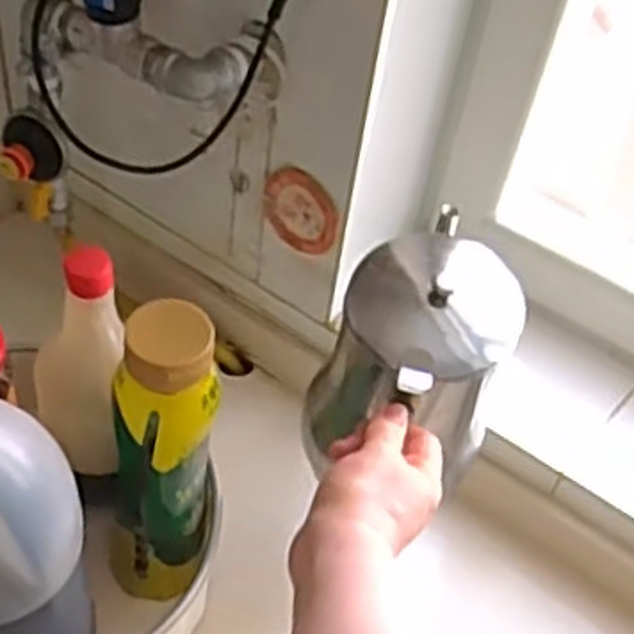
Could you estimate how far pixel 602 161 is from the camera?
0.87 m

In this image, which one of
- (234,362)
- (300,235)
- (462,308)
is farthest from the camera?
(234,362)

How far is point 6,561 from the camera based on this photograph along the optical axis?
51.9 cm

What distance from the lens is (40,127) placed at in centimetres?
80.8

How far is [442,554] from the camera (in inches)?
42.98

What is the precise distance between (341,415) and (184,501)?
118 mm

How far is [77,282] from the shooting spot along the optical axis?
0.65 meters

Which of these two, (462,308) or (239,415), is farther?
(239,415)

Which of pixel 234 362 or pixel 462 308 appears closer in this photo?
pixel 462 308

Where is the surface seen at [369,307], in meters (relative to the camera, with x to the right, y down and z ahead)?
(0.030, -0.004, 0.638)

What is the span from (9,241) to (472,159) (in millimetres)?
469

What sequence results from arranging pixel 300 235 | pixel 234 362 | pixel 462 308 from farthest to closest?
pixel 234 362, pixel 300 235, pixel 462 308

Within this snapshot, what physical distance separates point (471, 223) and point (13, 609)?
1.641ft

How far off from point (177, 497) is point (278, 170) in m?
0.28

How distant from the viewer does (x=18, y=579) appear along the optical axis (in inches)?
20.69

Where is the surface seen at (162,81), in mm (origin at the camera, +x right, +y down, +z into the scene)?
(-105, -154, 712)

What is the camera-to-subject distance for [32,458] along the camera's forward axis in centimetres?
52.9

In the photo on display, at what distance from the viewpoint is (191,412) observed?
0.60m

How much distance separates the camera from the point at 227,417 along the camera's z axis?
0.87 metres

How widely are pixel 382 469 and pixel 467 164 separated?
1.246 feet

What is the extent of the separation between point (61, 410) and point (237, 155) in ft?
0.81

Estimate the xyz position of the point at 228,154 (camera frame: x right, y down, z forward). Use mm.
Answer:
(-71, -123, 829)
